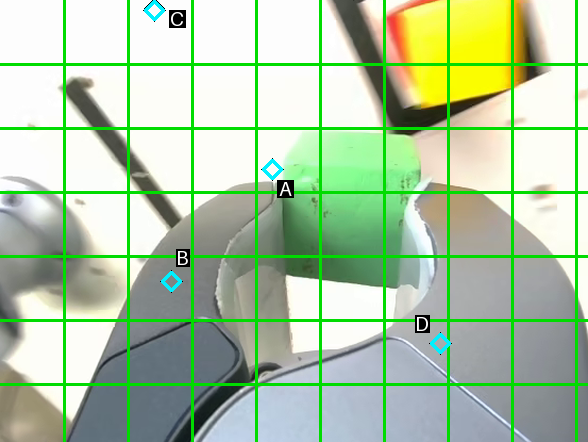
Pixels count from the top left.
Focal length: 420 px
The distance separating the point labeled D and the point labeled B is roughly 5.1 cm.
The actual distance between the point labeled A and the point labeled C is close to 12.8 cm.
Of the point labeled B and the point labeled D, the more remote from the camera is the point labeled B.
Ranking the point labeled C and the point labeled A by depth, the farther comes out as the point labeled A.
